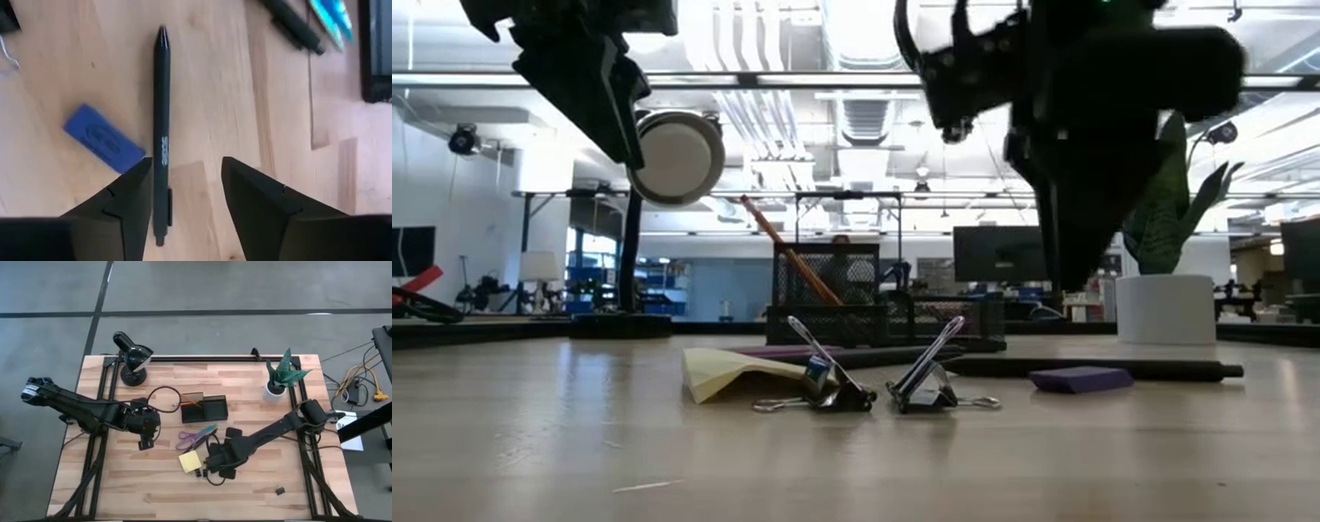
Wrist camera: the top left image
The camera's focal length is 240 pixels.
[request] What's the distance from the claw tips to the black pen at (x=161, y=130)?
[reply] It measures 46 mm.
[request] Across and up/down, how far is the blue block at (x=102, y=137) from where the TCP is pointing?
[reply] 51 mm left and 2 mm up to line up with the blue block at (x=102, y=137).
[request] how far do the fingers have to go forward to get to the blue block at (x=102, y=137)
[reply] 35 mm or so.
